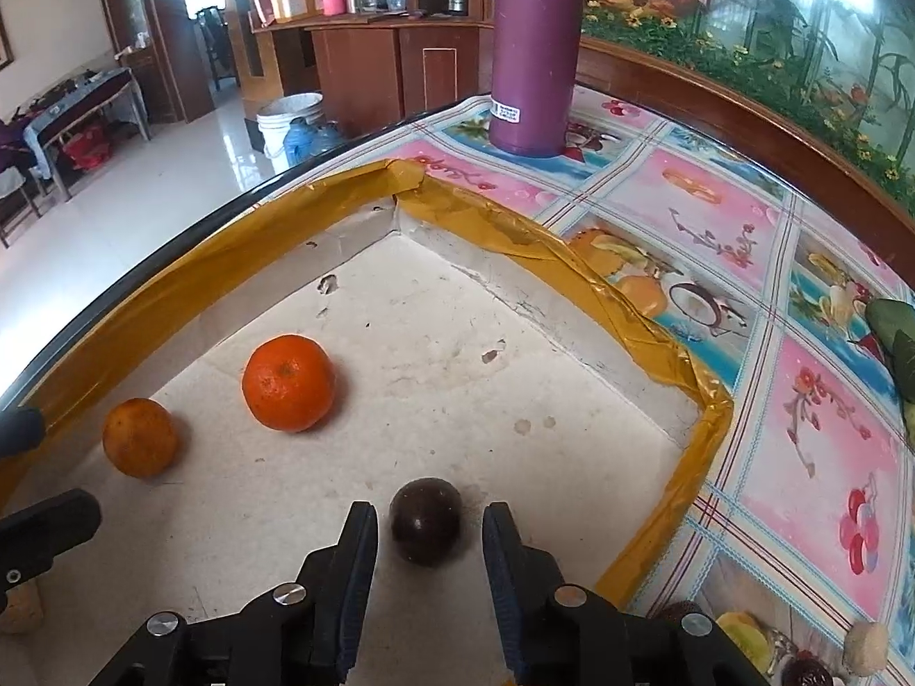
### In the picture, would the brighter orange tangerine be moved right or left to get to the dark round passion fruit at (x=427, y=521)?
right

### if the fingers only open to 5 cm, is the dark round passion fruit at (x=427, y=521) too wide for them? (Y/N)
N

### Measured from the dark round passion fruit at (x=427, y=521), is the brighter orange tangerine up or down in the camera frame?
up

